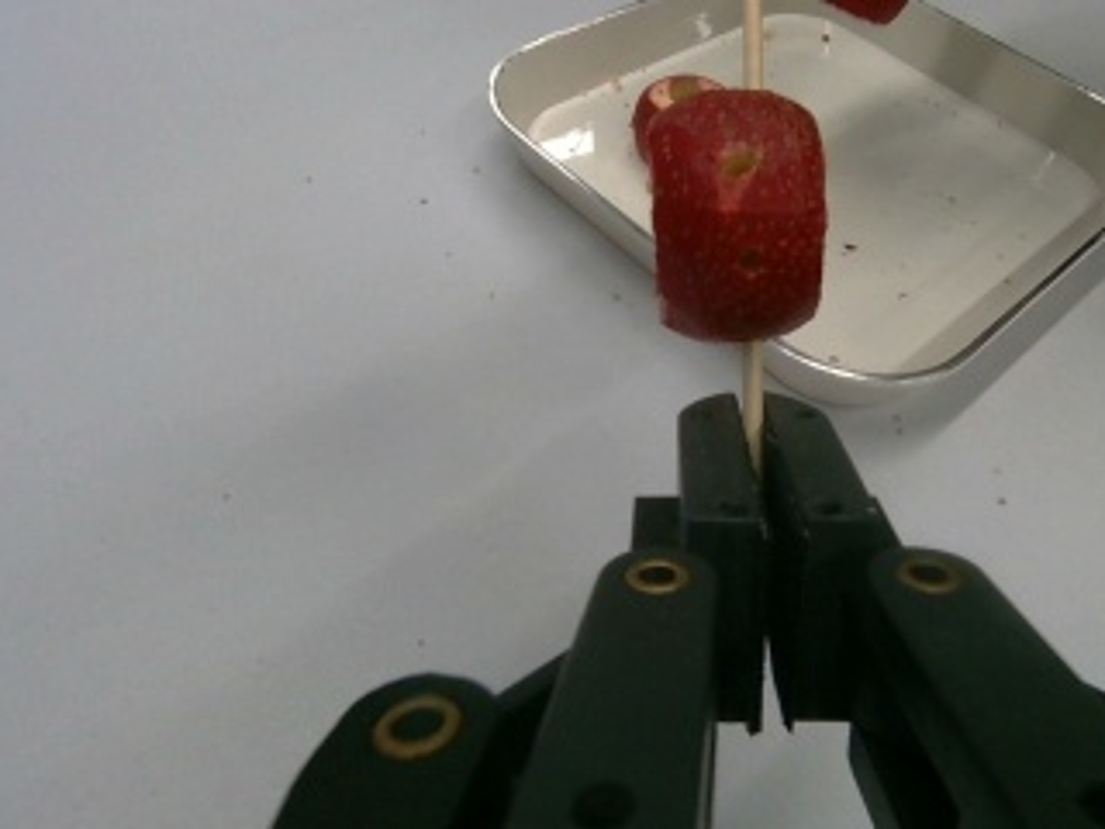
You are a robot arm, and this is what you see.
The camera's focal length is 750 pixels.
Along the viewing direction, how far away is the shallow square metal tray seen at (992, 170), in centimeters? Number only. 22.5
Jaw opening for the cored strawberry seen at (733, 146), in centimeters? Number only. 1.7
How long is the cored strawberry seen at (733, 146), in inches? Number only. 1.0
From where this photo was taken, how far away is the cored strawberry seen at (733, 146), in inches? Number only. 2.8
